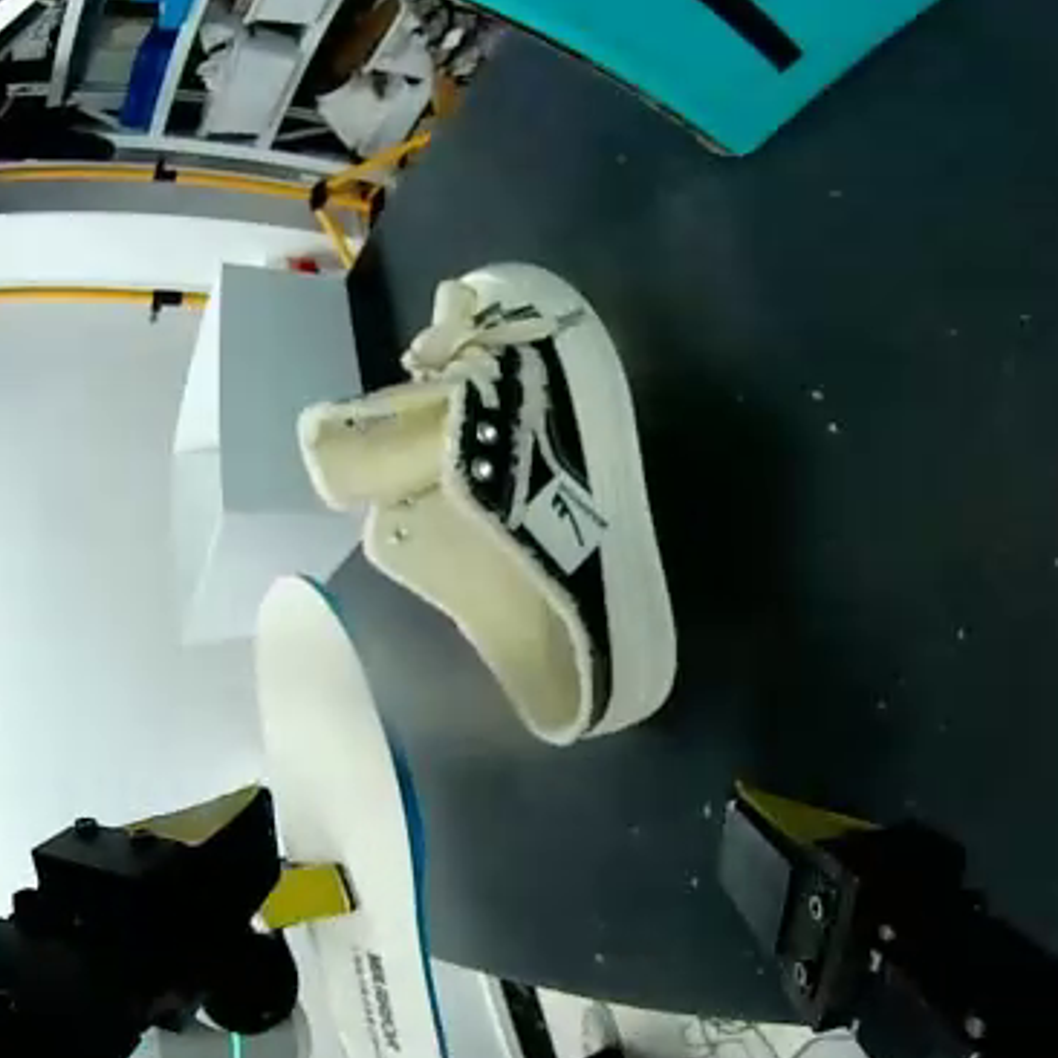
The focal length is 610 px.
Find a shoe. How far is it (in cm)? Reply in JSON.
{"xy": [495, 463], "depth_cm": 24.5}
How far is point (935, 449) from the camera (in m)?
0.170
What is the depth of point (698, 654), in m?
0.264
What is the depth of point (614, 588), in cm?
26.1
